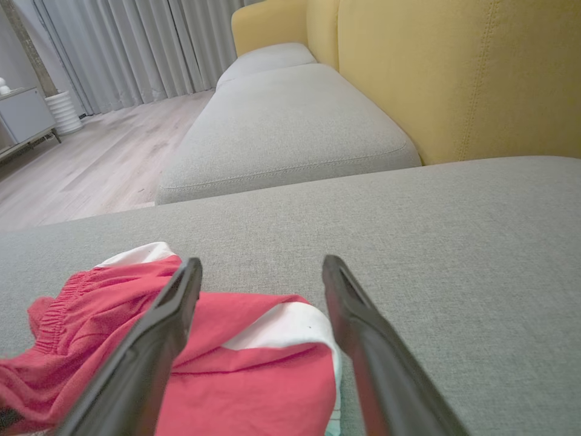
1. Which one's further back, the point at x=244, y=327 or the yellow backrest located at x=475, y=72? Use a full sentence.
Seen from the camera, of the point at x=244, y=327 and the yellow backrest located at x=475, y=72 the further one is the yellow backrest located at x=475, y=72.
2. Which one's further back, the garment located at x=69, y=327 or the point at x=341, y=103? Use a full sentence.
Seen from the camera, of the garment located at x=69, y=327 and the point at x=341, y=103 the further one is the point at x=341, y=103.
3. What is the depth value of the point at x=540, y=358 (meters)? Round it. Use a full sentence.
From where the picture was taken, the point at x=540, y=358 is about 0.20 meters away.
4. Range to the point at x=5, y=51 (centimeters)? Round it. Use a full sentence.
The z-distance from the camera to the point at x=5, y=51 is 249 centimeters.
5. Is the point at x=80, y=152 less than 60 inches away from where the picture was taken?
No
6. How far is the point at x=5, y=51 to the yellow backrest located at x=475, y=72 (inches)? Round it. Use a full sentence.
The distance of the point at x=5, y=51 from the yellow backrest located at x=475, y=72 is about 148 inches.
